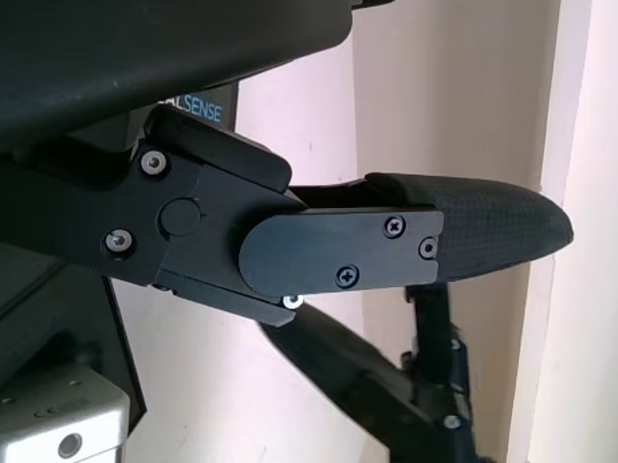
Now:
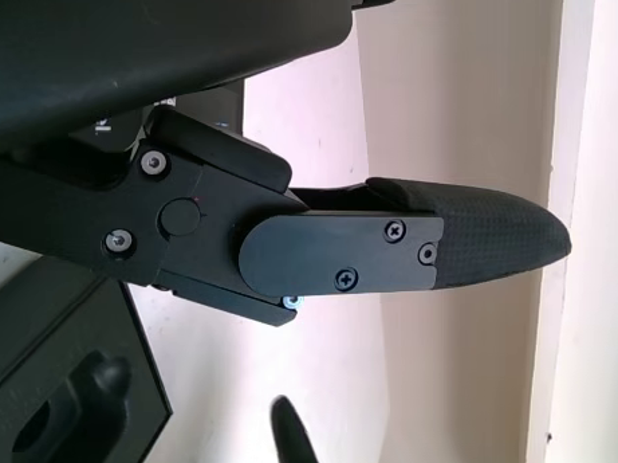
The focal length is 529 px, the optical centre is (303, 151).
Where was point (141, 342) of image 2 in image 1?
[116, 327]
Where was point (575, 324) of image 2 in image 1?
[558, 348]
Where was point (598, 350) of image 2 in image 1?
[580, 376]
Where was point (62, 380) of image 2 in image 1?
[25, 359]
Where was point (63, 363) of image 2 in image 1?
[29, 339]
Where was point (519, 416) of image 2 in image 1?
[497, 442]
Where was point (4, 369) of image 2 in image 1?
out of view
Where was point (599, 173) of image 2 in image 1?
[589, 194]
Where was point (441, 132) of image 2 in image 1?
[432, 145]
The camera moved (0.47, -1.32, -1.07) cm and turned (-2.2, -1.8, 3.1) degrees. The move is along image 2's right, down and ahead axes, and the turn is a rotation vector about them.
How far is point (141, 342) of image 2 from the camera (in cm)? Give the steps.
In image 1: (116, 327)
Lens distortion: small
Corrected for the turn = (116, 327) rotated by (2.2, 1.8, -3.1) degrees = (146, 312)
Shift in y = 312 - 342 = -30 px
Pixels from centre = 312 - 151 = 161 px
Depth = (focal length * move down - pixels from centre * move ahead) / shift = (529 * (-1.32) - 161 * (-1.07)) / (-30) = (-698.28 - (-172.27)) / (-30) = -526.01 / (-30) = 17.5 cm
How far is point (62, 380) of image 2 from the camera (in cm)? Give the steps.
In image 1: (25, 359)
Lens distortion: small
Corrected for the turn = (25, 359) rotated by (2.2, 1.8, -3.1) degrees = (60, 347)
Shift in y = 347 - 380 = -33 px
Pixels from centre = 347 - 151 = 196 px
Depth = (focal length * move down - pixels from centre * move ahead) / shift = (529 * (-1.32) - 196 * (-1.07)) / (-33) = (-698.28 - (-209.72)) / (-33) = -488.56 / (-33) = 14.8 cm
